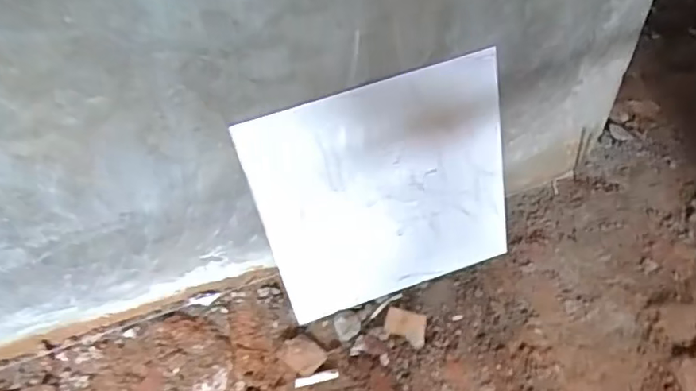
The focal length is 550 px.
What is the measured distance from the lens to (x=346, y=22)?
3.270 ft

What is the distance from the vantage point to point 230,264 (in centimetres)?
140.2

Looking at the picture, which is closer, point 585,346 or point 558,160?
point 585,346

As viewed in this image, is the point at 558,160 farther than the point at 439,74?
Yes

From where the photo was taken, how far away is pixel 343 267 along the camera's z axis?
1371mm

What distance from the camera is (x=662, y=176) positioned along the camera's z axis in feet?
5.152

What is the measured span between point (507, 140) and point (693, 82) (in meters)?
0.885

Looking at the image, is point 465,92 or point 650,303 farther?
point 650,303

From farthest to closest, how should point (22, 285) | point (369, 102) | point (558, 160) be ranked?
1. point (558, 160)
2. point (22, 285)
3. point (369, 102)

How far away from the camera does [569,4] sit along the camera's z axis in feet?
3.761

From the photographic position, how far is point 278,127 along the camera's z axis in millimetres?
1123

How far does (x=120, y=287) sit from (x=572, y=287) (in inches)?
45.01

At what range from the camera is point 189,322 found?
1420 mm

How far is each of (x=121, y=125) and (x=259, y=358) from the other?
2.283ft

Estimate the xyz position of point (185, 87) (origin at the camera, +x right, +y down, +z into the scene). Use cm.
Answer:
(-29.4, -19.6, 99.3)

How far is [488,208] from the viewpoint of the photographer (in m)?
1.371

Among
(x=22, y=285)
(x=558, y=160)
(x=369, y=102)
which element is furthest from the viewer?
(x=558, y=160)

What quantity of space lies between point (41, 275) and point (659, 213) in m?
1.570

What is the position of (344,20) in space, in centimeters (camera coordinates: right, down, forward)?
(-0.6, -31.5, 99.0)

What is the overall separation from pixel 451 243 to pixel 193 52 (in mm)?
796

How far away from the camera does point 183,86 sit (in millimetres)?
990

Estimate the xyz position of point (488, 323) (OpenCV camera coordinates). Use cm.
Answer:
(35.2, 32.0, 137.9)

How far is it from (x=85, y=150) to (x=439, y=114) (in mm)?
721
